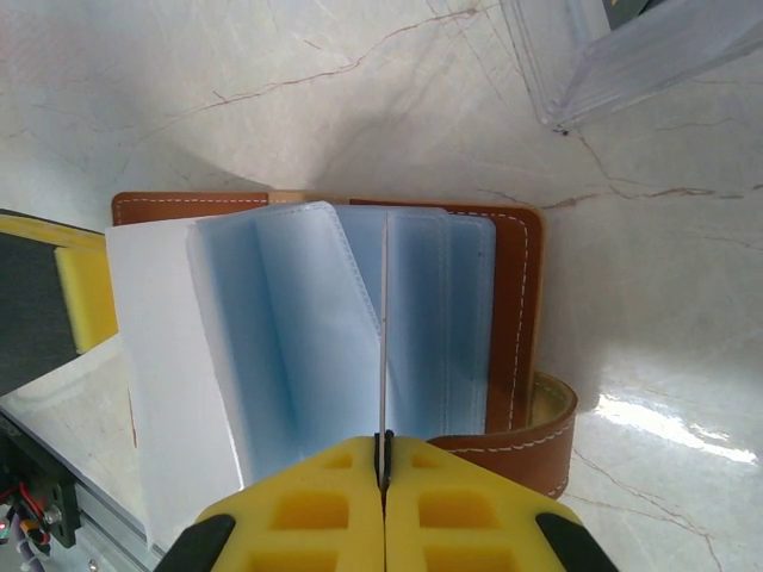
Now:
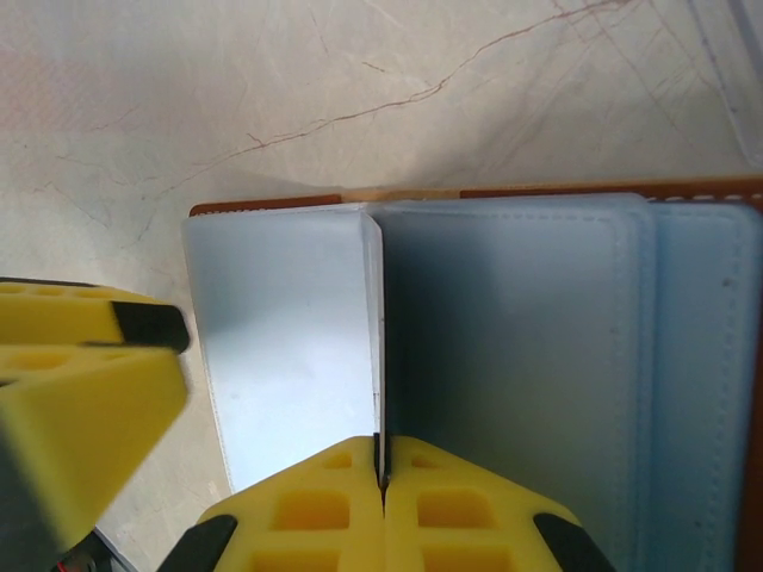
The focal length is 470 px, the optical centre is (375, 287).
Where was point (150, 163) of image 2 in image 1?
[127, 114]
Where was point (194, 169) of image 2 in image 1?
[167, 120]
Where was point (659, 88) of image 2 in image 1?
[492, 73]
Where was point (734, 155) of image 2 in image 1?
[532, 119]
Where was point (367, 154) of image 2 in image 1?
[306, 111]
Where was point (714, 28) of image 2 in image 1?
[521, 36]
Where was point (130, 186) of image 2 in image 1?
[108, 133]
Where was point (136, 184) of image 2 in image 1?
[113, 131]
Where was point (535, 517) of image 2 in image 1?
on the gripper
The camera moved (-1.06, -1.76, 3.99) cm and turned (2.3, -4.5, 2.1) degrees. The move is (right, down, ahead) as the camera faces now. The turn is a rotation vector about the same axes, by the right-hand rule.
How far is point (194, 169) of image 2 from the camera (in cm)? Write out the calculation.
In image 1: (167, 120)
Lens distortion: small
Corrected for the turn = (167, 120) rotated by (-2.3, 4.5, -2.1) degrees = (207, 152)
Shift in y = 152 - 169 = -17 px
Pixels from centre = 152 - 287 = -135 px
Depth = (focal length * move down - pixels from centre * move ahead) / shift = (470 * (-1.76) - (-135) * 3.99) / (-17) = (-827.2 - (-538.65)) / (-17) = -288.55 / (-17) = 17.0 cm
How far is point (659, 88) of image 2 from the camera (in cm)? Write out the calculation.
In image 1: (492, 73)
Lens distortion: small
Corrected for the turn = (492, 73) rotated by (-2.3, 4.5, -2.1) degrees = (522, 86)
Shift in x = 522 - 659 = -137 px
Pixels from centre = 522 - 375 = 147 px
Depth = (focal length * move right - pixels from centre * move ahead) / shift = (470 * (-1.06) - 147 * 3.99) / (-137) = (-498.2 - 586.53) / (-137) = -1084.73 / (-137) = 7.9 cm
